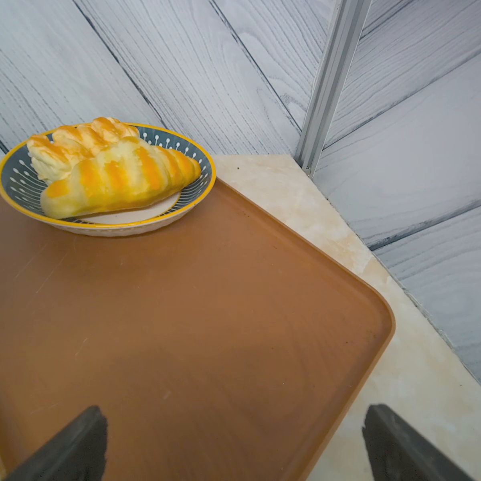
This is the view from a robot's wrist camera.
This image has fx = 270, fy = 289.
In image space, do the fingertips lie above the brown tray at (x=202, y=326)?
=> No.
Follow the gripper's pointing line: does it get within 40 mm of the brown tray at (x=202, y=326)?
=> no
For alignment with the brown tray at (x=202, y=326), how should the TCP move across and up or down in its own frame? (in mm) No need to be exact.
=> 29 mm to the left / 49 mm down.
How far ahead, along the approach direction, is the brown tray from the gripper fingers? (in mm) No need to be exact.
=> About 99 mm.
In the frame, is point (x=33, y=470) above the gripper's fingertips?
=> No.
